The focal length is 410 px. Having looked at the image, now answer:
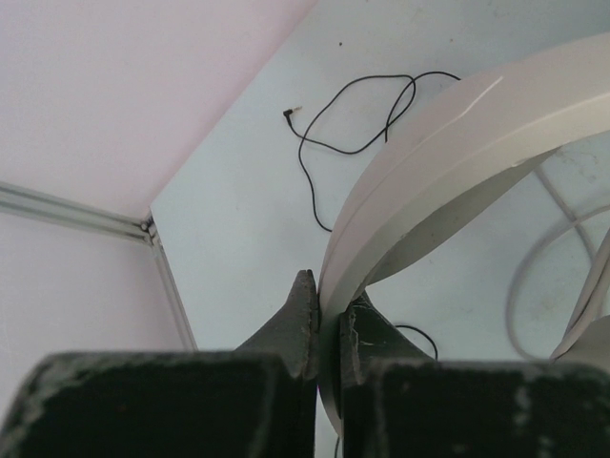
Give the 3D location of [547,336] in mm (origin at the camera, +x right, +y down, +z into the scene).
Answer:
(208, 92, 333)

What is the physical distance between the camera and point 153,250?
2.599ft

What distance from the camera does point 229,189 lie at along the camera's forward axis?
2.097 ft

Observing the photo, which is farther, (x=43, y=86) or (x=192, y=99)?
(x=192, y=99)

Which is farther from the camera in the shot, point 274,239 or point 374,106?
point 274,239

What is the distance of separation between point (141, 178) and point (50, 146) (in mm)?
141

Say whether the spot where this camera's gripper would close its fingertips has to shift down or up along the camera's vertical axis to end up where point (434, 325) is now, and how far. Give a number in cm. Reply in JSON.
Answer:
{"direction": "down", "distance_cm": 7.8}

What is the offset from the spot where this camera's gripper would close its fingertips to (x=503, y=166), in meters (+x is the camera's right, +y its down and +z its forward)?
(0.029, -0.030, -0.072)

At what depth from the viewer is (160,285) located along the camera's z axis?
75.2cm

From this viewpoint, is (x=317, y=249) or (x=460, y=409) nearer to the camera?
(x=460, y=409)

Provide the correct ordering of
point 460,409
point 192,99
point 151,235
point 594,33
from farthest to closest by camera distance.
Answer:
point 151,235
point 192,99
point 594,33
point 460,409

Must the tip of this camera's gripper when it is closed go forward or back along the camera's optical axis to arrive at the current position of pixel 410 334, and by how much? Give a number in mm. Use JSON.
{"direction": "forward", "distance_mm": 259}

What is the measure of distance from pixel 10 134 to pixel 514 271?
65.6cm

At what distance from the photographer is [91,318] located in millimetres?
611

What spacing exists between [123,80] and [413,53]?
402 millimetres

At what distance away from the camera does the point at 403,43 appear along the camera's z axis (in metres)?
0.502

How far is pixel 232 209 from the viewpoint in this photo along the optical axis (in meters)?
0.624

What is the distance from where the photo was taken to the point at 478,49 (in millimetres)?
437

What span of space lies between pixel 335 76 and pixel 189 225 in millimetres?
329

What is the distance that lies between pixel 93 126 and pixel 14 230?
0.189m

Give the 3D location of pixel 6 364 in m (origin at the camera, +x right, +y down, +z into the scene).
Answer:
(-0.339, 0.155, 0.491)

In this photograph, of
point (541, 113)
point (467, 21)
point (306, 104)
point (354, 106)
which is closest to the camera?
point (541, 113)

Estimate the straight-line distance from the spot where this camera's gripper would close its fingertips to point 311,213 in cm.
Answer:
38.1

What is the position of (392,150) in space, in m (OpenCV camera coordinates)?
(0.022, -0.020, 0.103)

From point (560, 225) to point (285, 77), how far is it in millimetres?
439

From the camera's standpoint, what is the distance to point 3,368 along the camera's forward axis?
0.487 meters

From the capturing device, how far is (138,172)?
28.23 inches
